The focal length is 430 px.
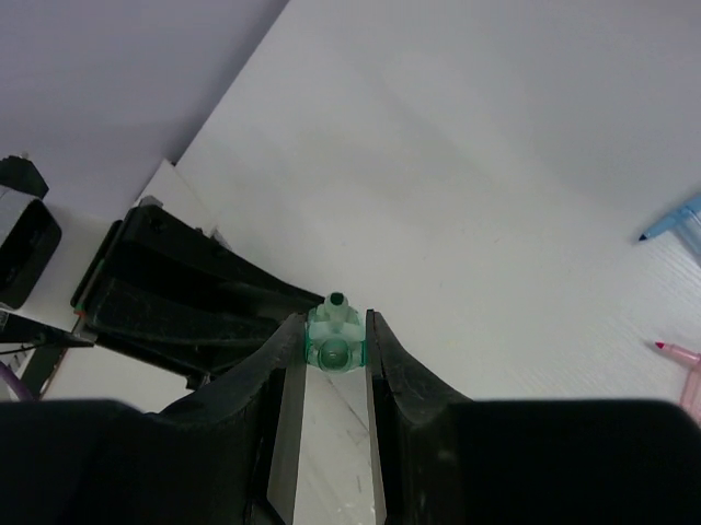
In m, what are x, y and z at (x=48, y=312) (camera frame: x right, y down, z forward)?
(-0.144, 0.022, 0.202)

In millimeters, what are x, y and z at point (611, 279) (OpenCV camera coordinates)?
(244, 13, 404)

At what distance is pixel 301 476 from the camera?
0.528 metres

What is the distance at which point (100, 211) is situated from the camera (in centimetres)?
72.4

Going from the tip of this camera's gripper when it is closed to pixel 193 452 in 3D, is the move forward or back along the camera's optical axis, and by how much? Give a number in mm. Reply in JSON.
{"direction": "back", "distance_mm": 102}

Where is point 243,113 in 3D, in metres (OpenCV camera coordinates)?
(-0.164, -0.229, 0.649)

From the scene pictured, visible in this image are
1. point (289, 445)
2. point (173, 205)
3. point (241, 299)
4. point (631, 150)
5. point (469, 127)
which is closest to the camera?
point (289, 445)

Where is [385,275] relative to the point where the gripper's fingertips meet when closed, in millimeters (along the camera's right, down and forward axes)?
(43, -8, 360)

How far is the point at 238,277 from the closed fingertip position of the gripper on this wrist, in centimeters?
10.0

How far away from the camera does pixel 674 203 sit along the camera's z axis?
0.388 meters

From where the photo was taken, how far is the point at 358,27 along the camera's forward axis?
574 mm

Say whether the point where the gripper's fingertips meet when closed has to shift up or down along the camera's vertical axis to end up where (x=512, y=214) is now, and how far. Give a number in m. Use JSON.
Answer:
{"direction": "up", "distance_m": 0.072}

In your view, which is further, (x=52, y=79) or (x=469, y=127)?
(x=52, y=79)

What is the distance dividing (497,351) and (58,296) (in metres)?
0.381

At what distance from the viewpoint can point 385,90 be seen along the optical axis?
54.2 centimetres

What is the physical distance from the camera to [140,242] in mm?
212

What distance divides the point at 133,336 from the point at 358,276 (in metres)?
0.341

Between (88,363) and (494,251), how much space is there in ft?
2.330

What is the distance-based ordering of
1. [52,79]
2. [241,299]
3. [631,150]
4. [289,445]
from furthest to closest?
1. [52,79]
2. [631,150]
3. [241,299]
4. [289,445]

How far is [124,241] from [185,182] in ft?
1.684

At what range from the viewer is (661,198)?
39.3 centimetres

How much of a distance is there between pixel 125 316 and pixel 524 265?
0.370 metres

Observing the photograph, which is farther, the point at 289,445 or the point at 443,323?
the point at 443,323

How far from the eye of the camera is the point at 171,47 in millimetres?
614

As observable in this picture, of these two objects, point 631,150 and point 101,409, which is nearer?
point 101,409

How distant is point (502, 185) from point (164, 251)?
36.1cm

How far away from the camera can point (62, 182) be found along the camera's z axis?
0.648 metres
